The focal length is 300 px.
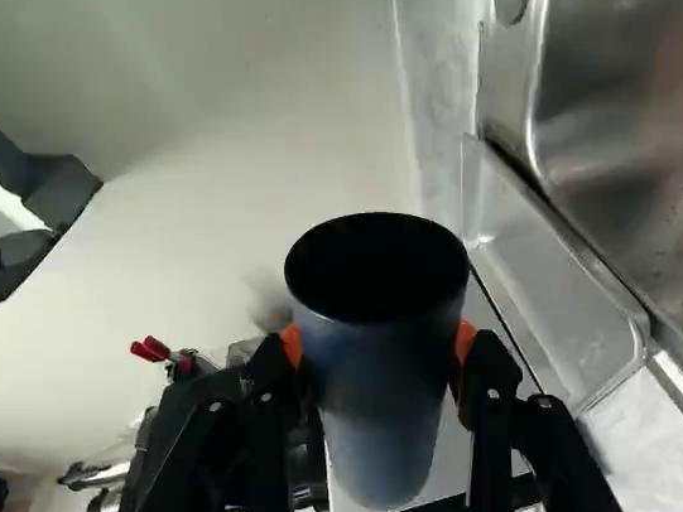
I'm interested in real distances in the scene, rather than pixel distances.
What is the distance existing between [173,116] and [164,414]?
0.47m

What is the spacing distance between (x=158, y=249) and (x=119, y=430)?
856mm

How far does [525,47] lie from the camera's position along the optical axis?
0.846 feet

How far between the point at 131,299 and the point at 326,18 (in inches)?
23.66

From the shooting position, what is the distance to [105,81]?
1.234 feet

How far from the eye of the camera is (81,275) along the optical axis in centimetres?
58.0

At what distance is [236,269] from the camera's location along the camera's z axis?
0.61 meters

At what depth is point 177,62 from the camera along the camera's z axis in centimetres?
36.8

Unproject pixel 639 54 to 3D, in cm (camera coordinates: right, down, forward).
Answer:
(26.5, -18.1, 23.6)

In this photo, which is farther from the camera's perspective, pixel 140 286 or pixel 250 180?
pixel 140 286

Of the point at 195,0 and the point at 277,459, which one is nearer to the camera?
the point at 277,459

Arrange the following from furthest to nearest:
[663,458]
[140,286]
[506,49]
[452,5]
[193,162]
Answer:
[140,286], [193,162], [452,5], [506,49], [663,458]

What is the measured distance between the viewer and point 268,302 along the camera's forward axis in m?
0.69

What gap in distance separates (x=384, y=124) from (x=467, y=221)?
212 mm

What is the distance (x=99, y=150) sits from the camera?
1.412ft

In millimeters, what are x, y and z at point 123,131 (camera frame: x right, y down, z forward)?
(-275, -157, 417)

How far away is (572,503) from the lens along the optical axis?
0.08 metres
